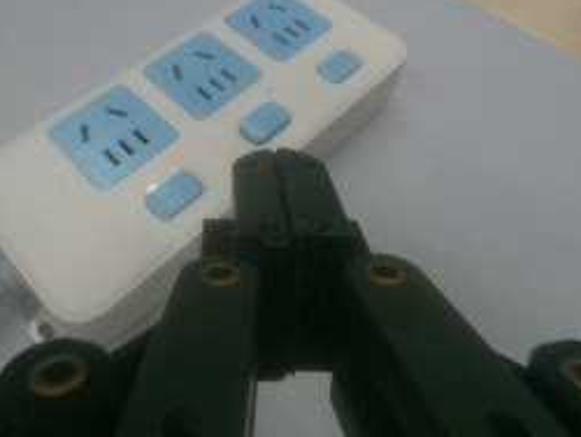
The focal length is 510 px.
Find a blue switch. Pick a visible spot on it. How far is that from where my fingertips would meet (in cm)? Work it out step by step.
Where the fingertips would meet: at (268, 197), depth ~ 11.2 cm
Blue switch: at (180, 189), depth ~ 16.4 cm
Ahead = object depth - fingertip depth = 16.4 - 11.2 = 5.2 cm
Right of the fingertips ~ -2.5 cm
Down from the fingertips ~ 0.1 cm
Total distance = sqrt(ahead**2 + right**2 + down**2) = sqrt(5.2**2 + (-2.5)**2 + 0.1**2) = 5.8 cm
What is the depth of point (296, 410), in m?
0.155
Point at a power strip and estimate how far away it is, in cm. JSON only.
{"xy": [98, 191], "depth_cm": 16.2}
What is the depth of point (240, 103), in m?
0.184
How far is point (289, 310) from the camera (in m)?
0.082
